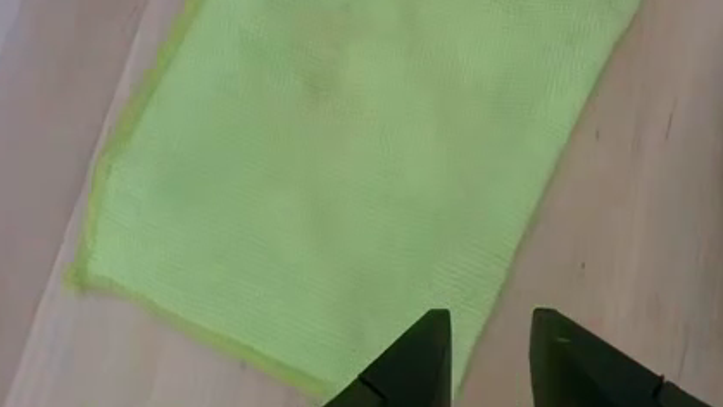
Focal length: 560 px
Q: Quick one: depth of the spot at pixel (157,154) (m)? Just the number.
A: 0.213
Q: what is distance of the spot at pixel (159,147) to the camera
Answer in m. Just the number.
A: 0.214
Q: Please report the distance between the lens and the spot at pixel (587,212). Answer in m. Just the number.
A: 0.183
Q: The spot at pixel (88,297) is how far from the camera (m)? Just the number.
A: 0.203
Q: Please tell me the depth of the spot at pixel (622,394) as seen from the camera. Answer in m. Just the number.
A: 0.066
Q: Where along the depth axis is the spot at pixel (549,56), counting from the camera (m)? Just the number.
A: 0.199
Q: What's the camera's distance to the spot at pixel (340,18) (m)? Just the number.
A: 0.215
